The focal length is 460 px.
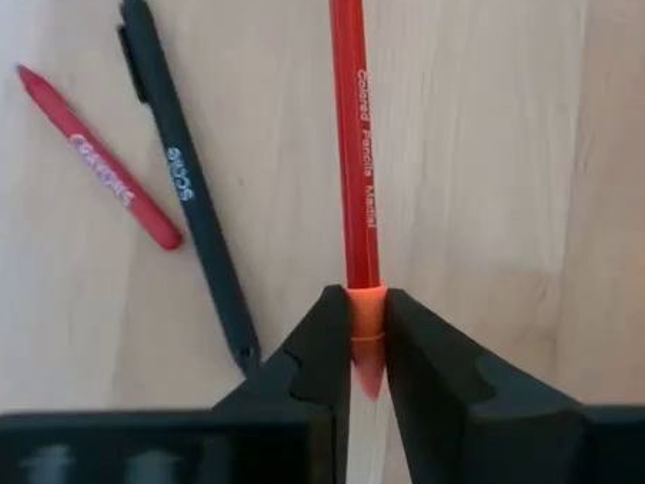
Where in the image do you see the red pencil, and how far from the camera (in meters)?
(354, 137), 0.102 meters

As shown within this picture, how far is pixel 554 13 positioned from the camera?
0.482ft

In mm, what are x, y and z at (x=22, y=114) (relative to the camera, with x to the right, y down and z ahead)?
(-109, -46, 168)

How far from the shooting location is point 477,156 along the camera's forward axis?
0.147 m

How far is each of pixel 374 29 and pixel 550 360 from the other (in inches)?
4.73

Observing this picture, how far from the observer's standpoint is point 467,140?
0.148 m

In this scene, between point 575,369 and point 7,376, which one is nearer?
point 575,369

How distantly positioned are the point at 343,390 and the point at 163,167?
11.3 cm

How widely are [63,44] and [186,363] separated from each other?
0.404 feet

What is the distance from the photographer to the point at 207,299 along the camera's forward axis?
0.154 m

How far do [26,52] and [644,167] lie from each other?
0.709 ft

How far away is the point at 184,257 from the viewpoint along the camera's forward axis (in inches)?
6.16

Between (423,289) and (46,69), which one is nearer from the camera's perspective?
(423,289)

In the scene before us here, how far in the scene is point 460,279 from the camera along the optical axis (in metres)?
0.145

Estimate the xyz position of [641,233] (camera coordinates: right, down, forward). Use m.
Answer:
(0.098, -0.003, 0.139)

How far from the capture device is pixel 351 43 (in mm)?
105

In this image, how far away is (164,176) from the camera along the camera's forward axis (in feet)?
0.524

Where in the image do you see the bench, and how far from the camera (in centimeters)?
(614, 194), 14.1 centimeters
